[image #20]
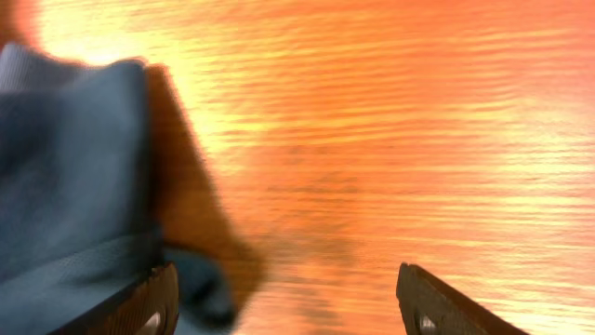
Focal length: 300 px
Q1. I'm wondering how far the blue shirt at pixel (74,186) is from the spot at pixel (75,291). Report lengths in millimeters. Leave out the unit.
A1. 43

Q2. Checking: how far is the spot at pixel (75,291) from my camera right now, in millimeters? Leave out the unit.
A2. 122

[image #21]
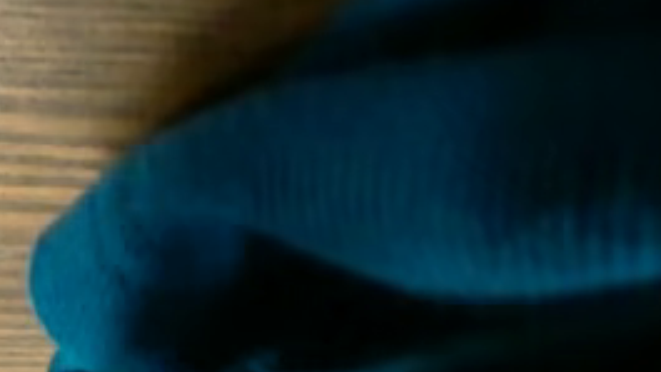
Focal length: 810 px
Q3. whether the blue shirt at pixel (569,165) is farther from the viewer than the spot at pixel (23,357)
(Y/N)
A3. N

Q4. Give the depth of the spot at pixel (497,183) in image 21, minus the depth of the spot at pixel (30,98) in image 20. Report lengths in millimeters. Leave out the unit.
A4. -56

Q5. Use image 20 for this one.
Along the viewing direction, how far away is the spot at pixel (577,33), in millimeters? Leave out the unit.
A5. 109

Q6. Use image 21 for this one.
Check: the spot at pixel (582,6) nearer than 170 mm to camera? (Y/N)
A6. Y

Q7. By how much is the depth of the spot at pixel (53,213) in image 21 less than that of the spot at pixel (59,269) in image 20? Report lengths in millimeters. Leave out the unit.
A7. 24

